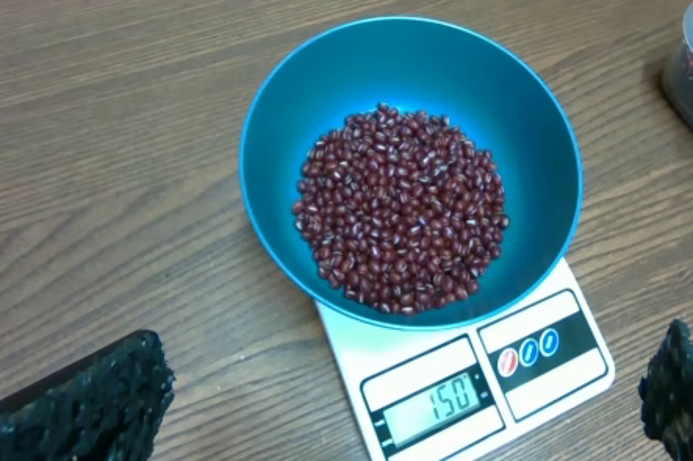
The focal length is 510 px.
You point straight at the white scale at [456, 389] after moving 2.2 cm to the right and 15.7 cm down.
Looking down the gripper's axis, the fingertips are behind the teal bowl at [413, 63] by 23.0 cm.
The range from the camera to the white scale is 28.3 cm.
